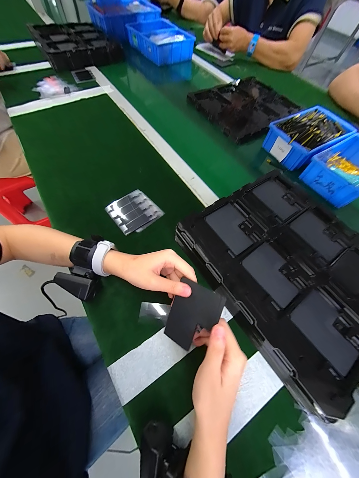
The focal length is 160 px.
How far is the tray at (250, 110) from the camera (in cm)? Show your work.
Endpoints: (187, 96), (300, 109)
Physical span ~ 40.6 cm
Apparent span = sqrt((300 - 187)**2 + (109 - 96)**2) = 114 px
Distance = focal length * physical span / apparent span = 160 * 40.6 / 114 = 57.0 cm
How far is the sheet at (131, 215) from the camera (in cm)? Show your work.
Endpoints: (116, 225), (150, 199)
Physical span ~ 9.5 cm
Apparent span = sqrt((150 - 116)**2 + (225 - 199)**2) = 43 px
Distance = focal length * physical span / apparent span = 160 * 9.5 / 43 = 35.3 cm
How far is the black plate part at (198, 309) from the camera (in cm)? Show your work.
Endpoints: (205, 287), (182, 348)
Physical span ~ 8.8 cm
Apparent span = sqrt((205 - 182)**2 + (348 - 287)**2) = 65 px
Distance = focal length * physical span / apparent span = 160 * 8.8 / 65 = 21.7 cm
